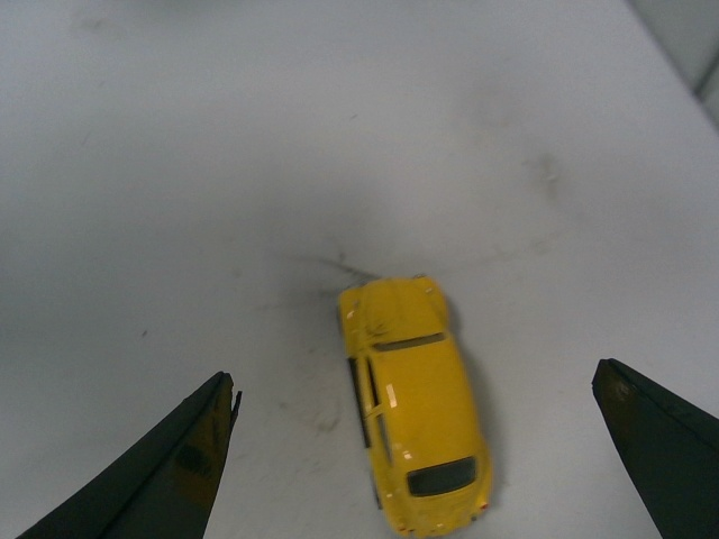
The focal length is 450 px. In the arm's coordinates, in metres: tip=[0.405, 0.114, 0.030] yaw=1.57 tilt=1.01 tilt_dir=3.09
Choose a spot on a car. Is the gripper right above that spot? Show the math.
Car: pixel (428, 451)
Spot straight below the gripper: (355, 438)
Gap right in the picture ≈ 0.023 m
Gap up in the picture ≈ -0.009 m
Picture right, in the arm's axes = (cos(yaw), sin(yaw)) = (cos(1.57), sin(1.57)) = (0.001, 1.000)
Picture up, in the arm's axes = (-sin(yaw), cos(yaw)) = (-1.000, 0.001)
Move = gap right · picture right + gap up · picture up = 0.023 · (0.001, 1.000) + (-0.009) · (-1.000, 0.001) = (0.009, 0.023) m
Goal = tip + move = (0.405, 0.114) + (0.009, 0.023) = (0.414, 0.137) m
Length of the move = √(0.009² + 0.023²) = 0.025 m
Lined up (within 0.02 m)? 0.025 ≥ 0.02, so no
